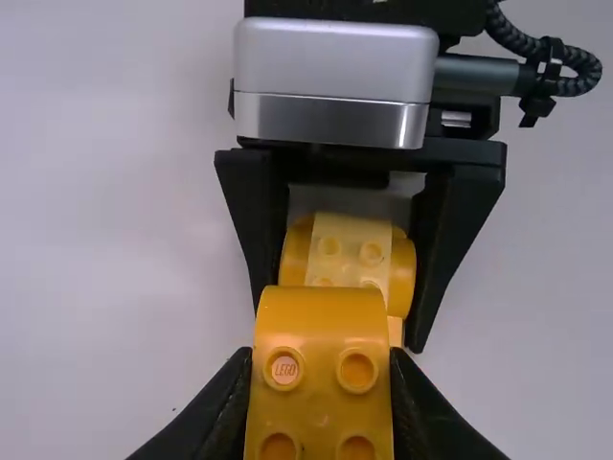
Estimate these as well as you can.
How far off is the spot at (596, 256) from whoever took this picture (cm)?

18.4 centimeters from the camera.

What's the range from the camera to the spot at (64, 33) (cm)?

It's 27.6 centimeters away.

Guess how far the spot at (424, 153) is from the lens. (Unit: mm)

It's 133 millimeters away.

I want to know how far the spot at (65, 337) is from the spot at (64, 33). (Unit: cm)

approx 23.3 centimeters

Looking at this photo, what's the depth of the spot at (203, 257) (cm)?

Looks like 19.3 centimeters.

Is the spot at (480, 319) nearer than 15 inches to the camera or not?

yep

